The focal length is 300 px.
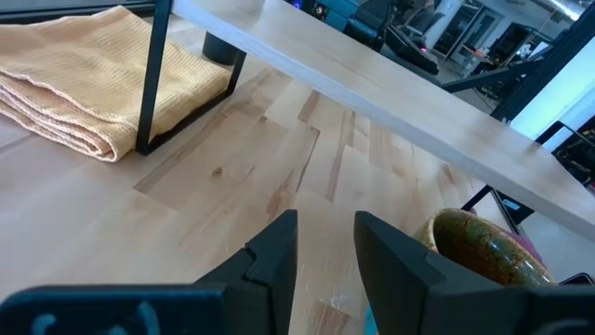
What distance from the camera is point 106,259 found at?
21.1 centimetres

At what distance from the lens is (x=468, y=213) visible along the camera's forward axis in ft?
0.736

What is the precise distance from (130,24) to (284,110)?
0.247 metres

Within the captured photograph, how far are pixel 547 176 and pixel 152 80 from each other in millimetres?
368

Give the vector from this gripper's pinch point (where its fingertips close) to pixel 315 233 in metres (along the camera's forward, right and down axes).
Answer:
(0.204, 0.006, 0.046)

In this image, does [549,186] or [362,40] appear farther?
[362,40]

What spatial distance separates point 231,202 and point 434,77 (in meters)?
0.911

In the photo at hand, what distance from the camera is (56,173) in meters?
0.243

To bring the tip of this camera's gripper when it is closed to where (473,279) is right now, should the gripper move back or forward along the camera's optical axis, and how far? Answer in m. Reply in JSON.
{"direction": "back", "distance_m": 0.050}

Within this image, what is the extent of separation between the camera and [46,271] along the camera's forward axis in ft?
0.626

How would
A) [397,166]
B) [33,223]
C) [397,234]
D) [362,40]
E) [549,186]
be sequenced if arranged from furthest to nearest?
[362,40]
[397,166]
[549,186]
[33,223]
[397,234]

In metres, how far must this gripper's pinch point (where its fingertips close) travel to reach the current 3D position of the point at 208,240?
0.175

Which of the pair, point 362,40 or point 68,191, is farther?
point 362,40

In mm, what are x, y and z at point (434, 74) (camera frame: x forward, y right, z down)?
(992, 446, -315)

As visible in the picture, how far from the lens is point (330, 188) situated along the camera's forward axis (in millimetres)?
383

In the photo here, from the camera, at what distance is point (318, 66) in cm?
22.6

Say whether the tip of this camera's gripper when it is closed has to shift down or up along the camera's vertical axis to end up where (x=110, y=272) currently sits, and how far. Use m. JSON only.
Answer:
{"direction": "down", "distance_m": 0.051}

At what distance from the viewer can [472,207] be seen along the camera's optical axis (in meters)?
0.500

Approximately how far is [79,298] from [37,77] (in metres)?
0.325

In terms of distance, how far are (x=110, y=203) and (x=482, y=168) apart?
0.968 feet

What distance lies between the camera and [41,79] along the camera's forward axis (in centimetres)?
26.5

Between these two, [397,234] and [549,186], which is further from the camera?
[549,186]

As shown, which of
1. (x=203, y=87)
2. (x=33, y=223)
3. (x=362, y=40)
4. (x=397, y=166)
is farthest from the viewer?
(x=362, y=40)

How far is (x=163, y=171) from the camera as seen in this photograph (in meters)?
0.290

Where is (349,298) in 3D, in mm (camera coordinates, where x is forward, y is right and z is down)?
(271, 44, 116)

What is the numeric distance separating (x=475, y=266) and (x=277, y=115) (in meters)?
0.328

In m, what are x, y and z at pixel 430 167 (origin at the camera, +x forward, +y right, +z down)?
(0.563, 0.245, -0.006)
